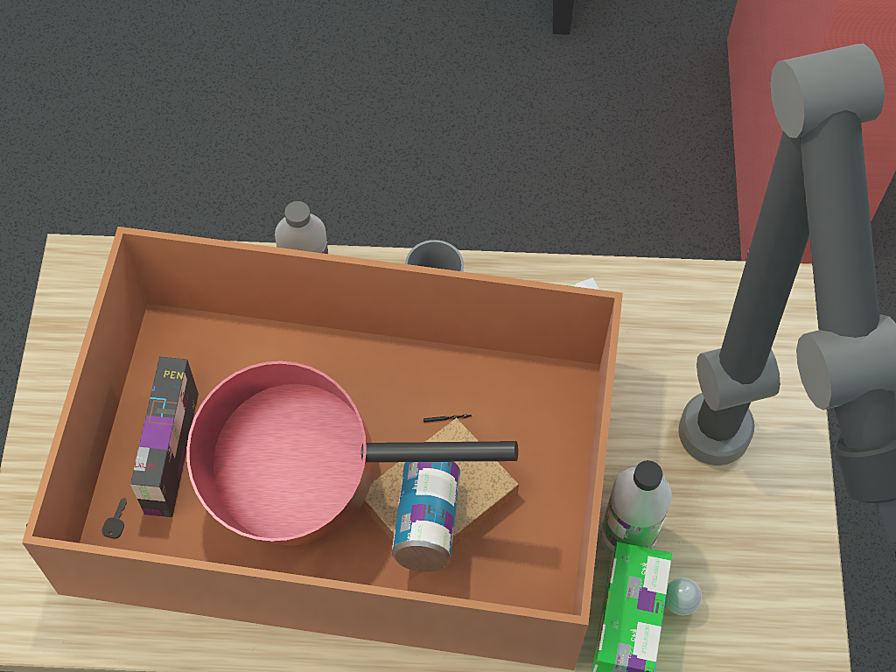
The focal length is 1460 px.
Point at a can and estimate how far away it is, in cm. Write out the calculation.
Pixel: (426, 515)
Edges: (419, 570), (432, 462)
Apparent size = sqrt((432 - 419)^2 + (570 - 462)^2) = 109 px
Actual size ≈ 12.1 cm
Depth = focal length * actual size / apparent size = 1460 * 12.1 / 109 = 162.1 cm
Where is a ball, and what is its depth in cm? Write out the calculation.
Pixel: (682, 596)
Edges: (683, 577), (683, 614)
Apparent size = 614 - 577 = 37 px
Actual size ≈ 4.1 cm
Depth = focal length * actual size / apparent size = 1460 * 4.1 / 37 = 161.8 cm
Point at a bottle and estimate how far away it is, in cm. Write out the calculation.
Pixel: (636, 507)
Edges: (608, 501), (664, 517)
Apparent size = sqrt((664 - 608)^2 + (517 - 501)^2) = 58 px
Actual size ≈ 6.3 cm
Depth = focal length * actual size / apparent size = 1460 * 6.3 / 58 = 158.6 cm
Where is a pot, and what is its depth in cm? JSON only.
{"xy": [296, 453], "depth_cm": 171.9}
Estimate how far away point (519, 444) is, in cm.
177.8
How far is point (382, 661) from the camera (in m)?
1.652
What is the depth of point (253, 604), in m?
1.607
